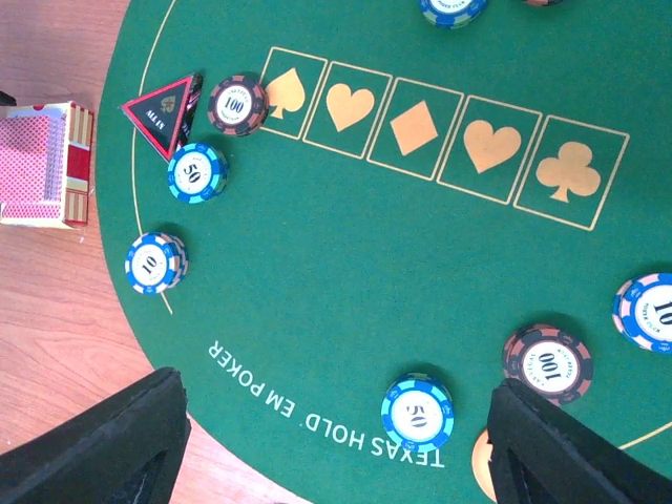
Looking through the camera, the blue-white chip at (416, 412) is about 9.0 inches away.
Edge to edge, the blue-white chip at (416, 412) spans 1.6 inches.
